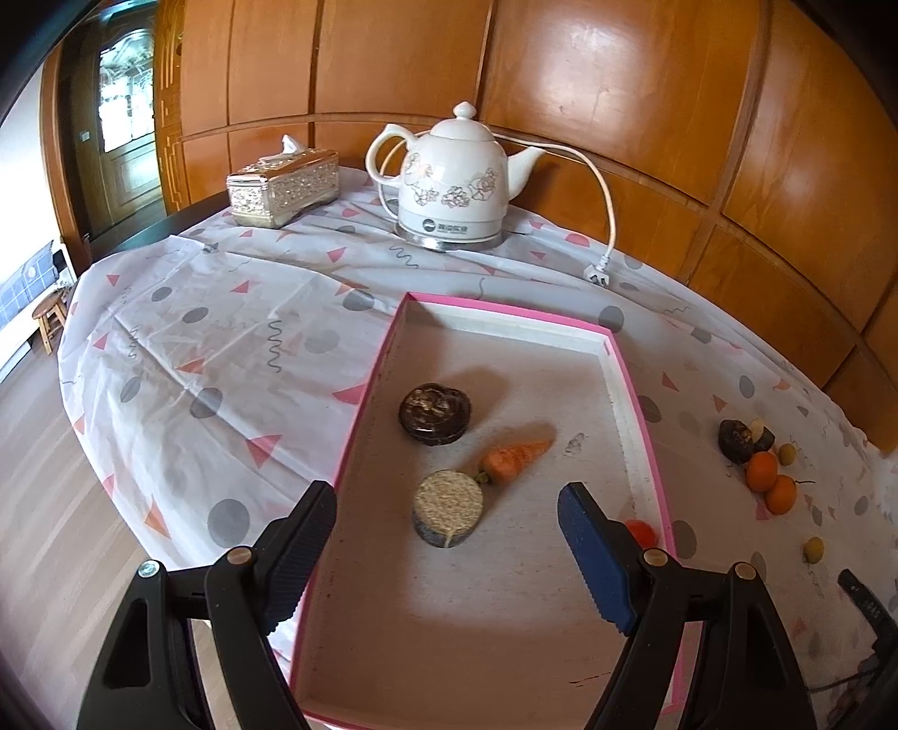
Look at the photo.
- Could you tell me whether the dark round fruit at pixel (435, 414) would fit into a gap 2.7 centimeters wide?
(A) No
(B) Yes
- (A) No
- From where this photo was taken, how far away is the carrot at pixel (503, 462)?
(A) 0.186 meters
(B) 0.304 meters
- (A) 0.186 meters
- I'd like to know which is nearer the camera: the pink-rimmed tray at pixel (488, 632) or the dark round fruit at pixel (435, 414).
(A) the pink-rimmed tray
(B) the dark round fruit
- (A) the pink-rimmed tray
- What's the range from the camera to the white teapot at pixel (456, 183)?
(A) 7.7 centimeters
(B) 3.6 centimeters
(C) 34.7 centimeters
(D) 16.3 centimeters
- (C) 34.7 centimeters
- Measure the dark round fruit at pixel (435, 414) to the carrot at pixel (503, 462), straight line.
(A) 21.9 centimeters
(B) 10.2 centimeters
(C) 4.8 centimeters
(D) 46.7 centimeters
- (C) 4.8 centimeters
